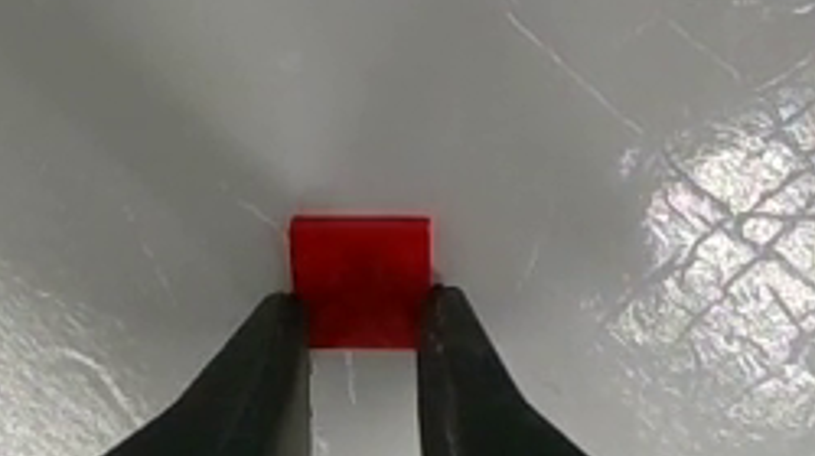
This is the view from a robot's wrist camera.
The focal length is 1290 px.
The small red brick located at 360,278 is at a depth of 15 centimetres.
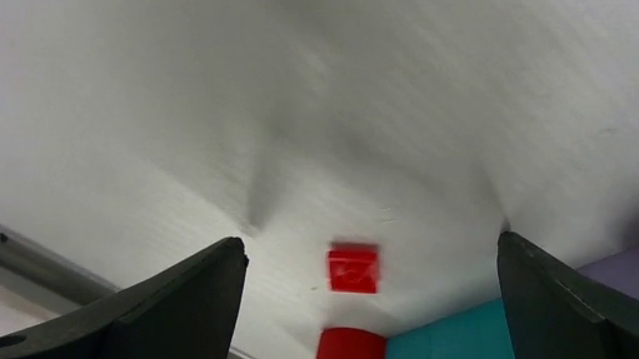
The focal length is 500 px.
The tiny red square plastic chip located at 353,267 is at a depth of 16 centimetres.
